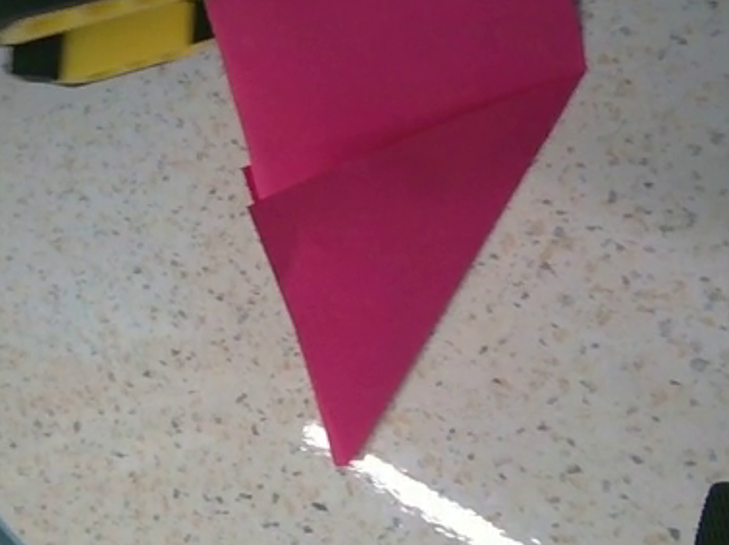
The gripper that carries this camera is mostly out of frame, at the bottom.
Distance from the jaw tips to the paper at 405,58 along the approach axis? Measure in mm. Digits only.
133
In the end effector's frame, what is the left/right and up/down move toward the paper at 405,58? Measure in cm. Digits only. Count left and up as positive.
[-1.9, 2.8]
